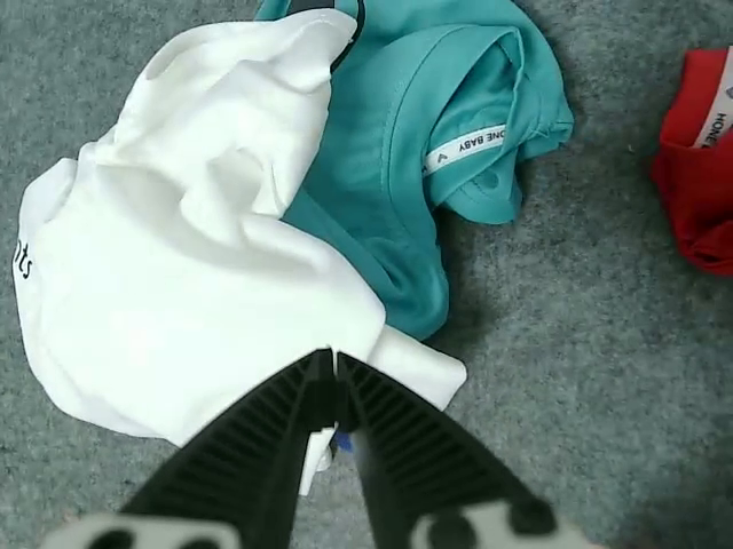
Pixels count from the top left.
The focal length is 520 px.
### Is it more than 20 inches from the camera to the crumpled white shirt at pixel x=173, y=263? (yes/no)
No

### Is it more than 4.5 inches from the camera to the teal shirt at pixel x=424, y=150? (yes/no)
Yes

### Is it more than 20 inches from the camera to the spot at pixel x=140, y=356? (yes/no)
No

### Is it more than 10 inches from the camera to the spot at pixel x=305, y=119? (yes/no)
No

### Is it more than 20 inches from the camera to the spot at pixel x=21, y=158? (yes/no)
No

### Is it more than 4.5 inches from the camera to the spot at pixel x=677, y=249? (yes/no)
Yes

